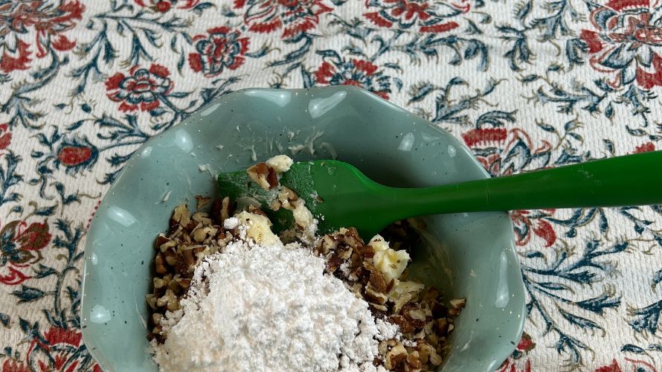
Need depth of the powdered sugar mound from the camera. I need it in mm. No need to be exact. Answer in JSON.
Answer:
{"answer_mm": 353}
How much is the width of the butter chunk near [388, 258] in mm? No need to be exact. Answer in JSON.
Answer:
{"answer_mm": 13}
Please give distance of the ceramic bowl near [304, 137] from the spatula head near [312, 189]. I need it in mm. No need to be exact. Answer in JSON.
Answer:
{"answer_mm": 21}
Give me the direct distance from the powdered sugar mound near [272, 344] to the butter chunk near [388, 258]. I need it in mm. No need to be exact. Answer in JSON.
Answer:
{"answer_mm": 62}
